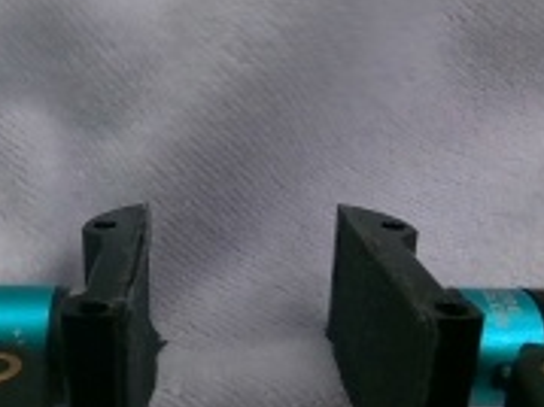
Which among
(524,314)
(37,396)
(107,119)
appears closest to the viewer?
(37,396)

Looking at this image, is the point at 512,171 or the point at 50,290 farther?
the point at 512,171

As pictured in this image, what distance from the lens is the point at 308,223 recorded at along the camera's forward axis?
4.39 inches

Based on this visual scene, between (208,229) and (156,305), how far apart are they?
15 mm

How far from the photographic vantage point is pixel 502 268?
0.356ft

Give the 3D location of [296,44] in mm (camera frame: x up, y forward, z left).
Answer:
(28, 121, -4)

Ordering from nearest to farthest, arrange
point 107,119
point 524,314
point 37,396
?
point 37,396
point 524,314
point 107,119

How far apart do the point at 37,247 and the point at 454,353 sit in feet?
0.194

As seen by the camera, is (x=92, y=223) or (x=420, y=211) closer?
(x=92, y=223)

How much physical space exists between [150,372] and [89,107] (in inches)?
1.88

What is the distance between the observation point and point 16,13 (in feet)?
0.380

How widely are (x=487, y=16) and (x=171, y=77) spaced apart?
0.214 feet

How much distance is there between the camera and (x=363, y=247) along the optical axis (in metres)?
0.093

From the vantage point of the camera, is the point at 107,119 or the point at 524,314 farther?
the point at 107,119

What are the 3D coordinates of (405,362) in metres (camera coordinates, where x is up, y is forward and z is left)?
(-0.019, 0.078, -0.015)

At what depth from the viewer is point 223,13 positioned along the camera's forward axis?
122 mm

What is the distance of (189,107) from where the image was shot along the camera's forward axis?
0.360 feet

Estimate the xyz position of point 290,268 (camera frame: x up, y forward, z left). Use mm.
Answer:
(-11, 108, -3)

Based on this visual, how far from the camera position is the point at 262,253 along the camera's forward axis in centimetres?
10.8

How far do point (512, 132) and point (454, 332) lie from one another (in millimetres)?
65

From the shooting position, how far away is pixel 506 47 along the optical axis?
0.444ft

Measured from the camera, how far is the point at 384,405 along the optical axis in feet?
0.273

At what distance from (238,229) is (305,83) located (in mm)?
30
